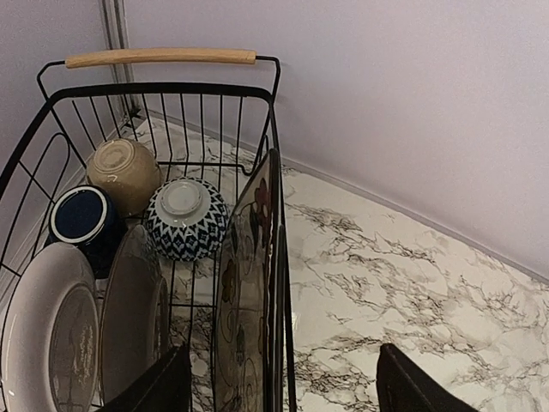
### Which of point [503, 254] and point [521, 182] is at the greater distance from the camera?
point [503, 254]

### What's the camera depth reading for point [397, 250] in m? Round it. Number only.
0.44

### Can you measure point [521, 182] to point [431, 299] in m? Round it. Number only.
0.24

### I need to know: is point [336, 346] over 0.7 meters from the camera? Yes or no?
no

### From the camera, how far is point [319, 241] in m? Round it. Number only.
0.42

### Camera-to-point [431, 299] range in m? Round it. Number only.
0.40

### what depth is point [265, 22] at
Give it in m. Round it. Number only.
0.32

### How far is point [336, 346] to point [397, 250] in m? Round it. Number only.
0.19

